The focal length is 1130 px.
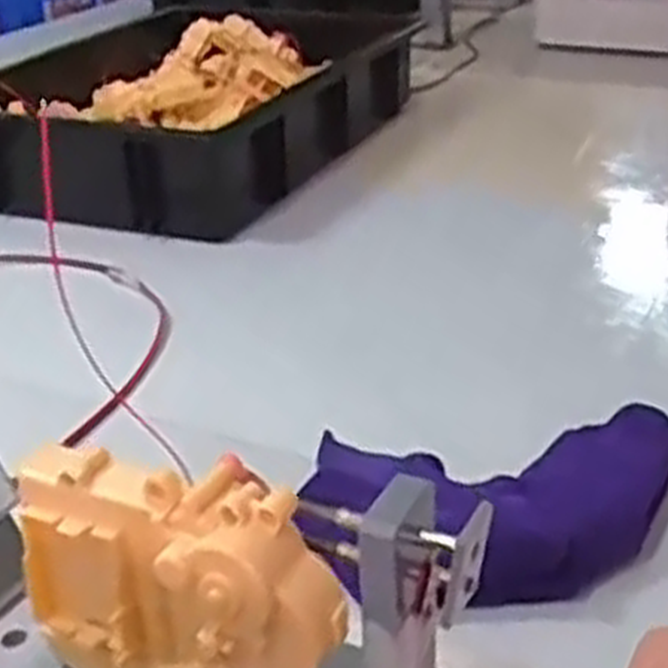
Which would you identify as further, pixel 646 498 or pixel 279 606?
pixel 646 498

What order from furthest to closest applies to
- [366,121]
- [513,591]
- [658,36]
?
[658,36], [366,121], [513,591]

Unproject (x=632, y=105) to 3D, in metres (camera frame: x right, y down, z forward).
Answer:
(0.361, -0.276, 1.351)

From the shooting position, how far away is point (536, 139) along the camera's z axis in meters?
1.501

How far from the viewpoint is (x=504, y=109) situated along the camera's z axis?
1466 millimetres

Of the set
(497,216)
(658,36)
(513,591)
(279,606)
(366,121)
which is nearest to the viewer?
(279,606)

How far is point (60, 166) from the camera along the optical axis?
2.916 ft

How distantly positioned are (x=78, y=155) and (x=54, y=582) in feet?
1.918

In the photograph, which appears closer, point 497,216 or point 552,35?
point 497,216

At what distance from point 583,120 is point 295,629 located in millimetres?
1253

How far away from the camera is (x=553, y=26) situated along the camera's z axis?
1437mm

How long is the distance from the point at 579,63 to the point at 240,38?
45.9 cm

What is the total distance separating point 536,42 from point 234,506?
4.137 feet

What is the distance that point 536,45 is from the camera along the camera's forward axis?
1.447 metres

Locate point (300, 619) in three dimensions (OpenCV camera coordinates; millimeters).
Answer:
(-9, 73, 296)

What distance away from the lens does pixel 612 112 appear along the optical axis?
1.390m

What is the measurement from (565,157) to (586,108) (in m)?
0.114

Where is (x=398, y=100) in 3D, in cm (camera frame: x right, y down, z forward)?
(7.1, -25.4, 122.0)

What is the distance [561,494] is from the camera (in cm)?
51.8

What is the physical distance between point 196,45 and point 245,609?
3.411ft

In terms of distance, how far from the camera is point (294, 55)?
1211mm

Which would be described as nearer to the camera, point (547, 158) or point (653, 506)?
point (653, 506)

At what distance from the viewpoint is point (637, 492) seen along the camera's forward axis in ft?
1.733
